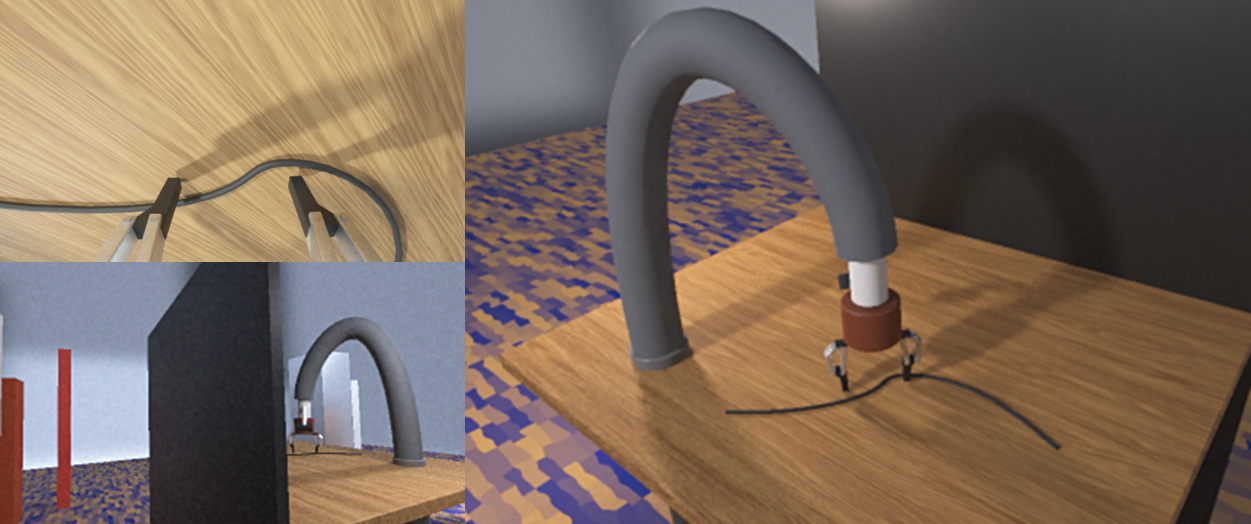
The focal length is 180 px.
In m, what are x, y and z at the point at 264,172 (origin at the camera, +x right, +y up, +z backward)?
(0.024, -0.031, -0.138)

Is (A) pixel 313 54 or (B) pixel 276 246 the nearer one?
(A) pixel 313 54

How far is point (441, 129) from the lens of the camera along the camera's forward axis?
0.123 m

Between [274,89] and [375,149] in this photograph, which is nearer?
[274,89]

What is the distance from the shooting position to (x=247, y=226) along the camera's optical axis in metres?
0.170

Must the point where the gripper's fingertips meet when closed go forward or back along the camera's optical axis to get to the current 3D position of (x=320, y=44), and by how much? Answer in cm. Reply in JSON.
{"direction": "back", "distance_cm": 4.0}

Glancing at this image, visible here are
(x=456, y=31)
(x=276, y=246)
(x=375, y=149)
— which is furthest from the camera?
(x=276, y=246)

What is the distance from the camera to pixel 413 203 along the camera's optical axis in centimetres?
16.0

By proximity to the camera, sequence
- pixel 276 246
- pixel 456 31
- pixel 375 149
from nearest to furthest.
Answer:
pixel 456 31
pixel 375 149
pixel 276 246

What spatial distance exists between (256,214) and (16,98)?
180 millimetres

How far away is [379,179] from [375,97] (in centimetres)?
7.4

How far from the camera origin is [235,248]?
0.188m

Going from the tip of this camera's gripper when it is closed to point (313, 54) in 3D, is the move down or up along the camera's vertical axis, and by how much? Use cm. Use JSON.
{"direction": "up", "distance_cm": 7.8}

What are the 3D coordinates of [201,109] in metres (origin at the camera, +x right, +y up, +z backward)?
(-0.019, 0.013, -0.112)

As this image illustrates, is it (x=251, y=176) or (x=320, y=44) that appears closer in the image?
(x=320, y=44)

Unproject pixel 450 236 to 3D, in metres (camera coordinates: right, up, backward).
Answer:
(0.221, -0.107, -0.187)

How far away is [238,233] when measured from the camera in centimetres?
17.5

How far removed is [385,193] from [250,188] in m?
0.113

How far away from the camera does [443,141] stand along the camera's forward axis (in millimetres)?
128

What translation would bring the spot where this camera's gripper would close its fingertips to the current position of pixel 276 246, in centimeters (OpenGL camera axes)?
(4.4, -7.9, -5.2)

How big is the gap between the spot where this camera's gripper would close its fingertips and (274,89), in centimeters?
7.2

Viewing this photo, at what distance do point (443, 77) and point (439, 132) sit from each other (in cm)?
4.2

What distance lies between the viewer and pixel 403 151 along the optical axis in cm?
13.1

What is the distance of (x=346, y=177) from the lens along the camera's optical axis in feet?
0.444

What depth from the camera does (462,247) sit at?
0.198m

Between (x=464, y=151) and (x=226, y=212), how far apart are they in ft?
0.599
